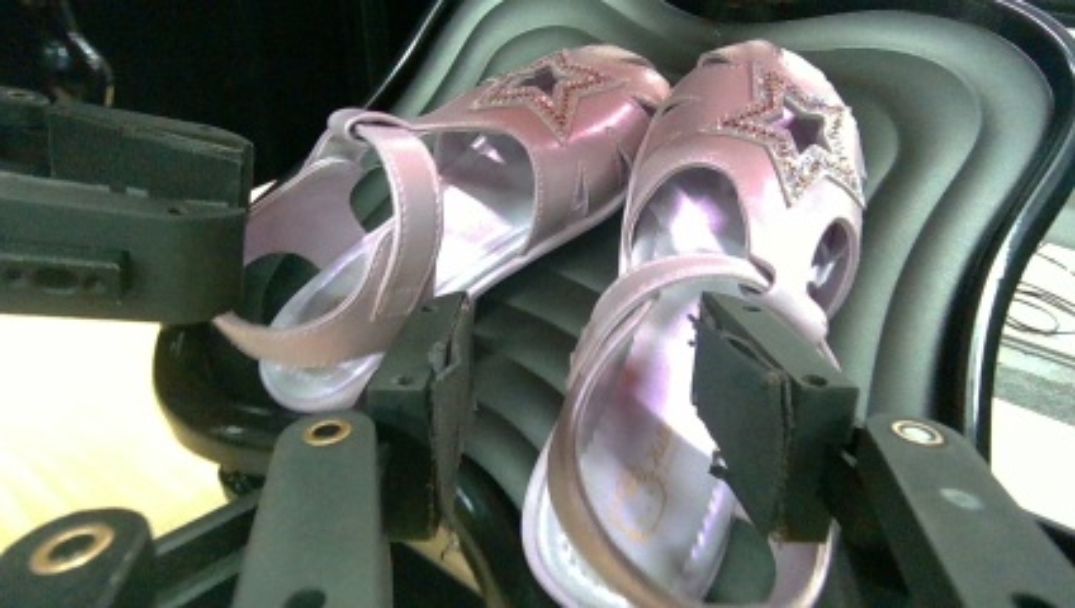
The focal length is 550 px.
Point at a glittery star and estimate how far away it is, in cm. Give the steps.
Pixel: (789, 120)
Endpoints: (755, 102), (861, 189)
Size in the image = sqrt((861 - 755)^2 + (189 - 102)^2) = 137 px
Real size: about 3.8 cm
Distance from the camera = focal length * real size / size in the image = 550 * 3.8 / 137 = 15.3 cm
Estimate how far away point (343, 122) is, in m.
0.159
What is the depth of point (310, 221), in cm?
18.6
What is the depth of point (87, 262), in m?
0.093
